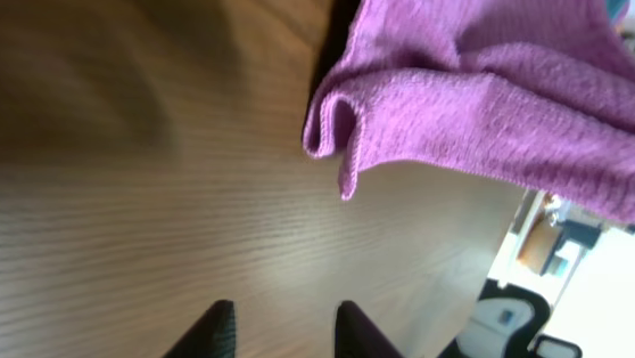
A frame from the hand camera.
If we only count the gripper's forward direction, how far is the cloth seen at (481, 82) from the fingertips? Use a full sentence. Along the tool axis, the cloth seen at (481, 82) sits beyond the tool tip by 6.1 in.
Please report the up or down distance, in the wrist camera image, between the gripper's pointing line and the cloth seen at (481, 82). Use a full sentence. In the wrist view, the vertical jog that puts the tool tip in line with the cloth seen at (481, 82) is 1.3 in up.
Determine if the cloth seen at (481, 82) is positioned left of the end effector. No.
